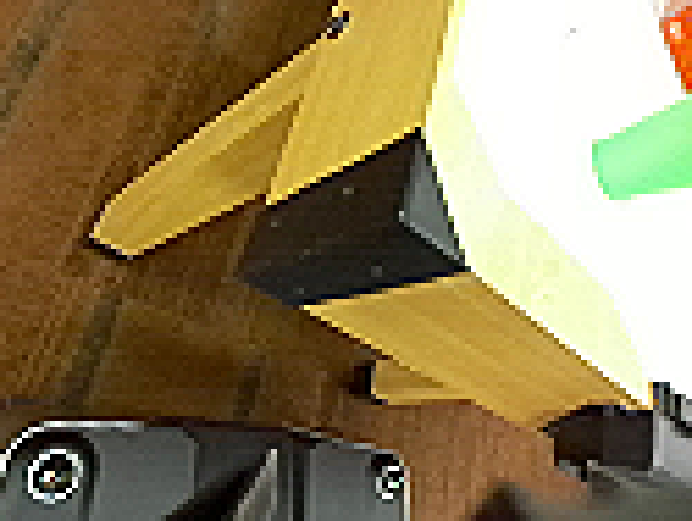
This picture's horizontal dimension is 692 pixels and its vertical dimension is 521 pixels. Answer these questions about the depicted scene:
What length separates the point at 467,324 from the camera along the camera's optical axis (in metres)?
0.303

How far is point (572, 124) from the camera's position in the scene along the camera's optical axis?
0.408 meters

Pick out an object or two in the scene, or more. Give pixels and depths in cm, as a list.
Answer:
- green bowl (667,146): 37.4 cm
- dark corner block (351,230): 24.9 cm

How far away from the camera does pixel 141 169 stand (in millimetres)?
973

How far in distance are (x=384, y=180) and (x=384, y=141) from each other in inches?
1.25

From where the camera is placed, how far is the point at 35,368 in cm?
80.3

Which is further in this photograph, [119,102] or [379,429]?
[379,429]

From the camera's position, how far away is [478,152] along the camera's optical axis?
29.4 centimetres

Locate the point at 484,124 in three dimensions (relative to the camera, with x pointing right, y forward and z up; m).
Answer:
(0.084, 0.307, 0.083)

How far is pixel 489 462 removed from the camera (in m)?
1.475

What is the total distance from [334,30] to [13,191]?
0.699 meters

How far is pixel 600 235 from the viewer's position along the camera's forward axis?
1.306 ft

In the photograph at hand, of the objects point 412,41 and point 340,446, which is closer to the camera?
point 412,41

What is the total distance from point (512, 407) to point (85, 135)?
87.1cm

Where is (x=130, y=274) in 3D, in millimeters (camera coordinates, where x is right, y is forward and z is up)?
(-398, 923, -26)

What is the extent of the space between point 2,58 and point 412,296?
0.929 metres

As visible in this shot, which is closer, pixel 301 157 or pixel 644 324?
pixel 301 157

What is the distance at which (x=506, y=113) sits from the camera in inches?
13.06
